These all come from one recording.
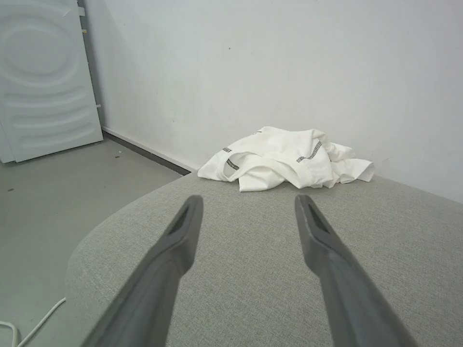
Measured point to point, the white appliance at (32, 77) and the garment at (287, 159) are 1.325 m apart.
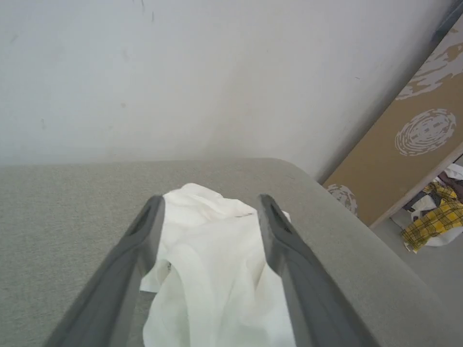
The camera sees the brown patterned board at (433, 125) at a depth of 0.760 m.
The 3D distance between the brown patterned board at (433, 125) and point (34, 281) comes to 1.019 m.
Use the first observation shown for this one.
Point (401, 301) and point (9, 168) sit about 1.629 m from each other.
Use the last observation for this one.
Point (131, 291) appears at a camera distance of 0.066 m.
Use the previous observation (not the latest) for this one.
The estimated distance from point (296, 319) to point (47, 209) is 1.059 m.
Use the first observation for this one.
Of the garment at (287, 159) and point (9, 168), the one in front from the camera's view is the garment at (287, 159).
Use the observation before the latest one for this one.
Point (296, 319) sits 0.217 m from the camera.
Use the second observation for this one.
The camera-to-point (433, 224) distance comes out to 1.090 m.
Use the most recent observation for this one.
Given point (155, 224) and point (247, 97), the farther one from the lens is point (247, 97).
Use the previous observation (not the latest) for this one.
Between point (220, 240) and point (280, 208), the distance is 0.102 m.
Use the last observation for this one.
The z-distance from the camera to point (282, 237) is 0.081 m.
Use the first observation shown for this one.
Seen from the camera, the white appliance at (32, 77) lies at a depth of 1.136 m.
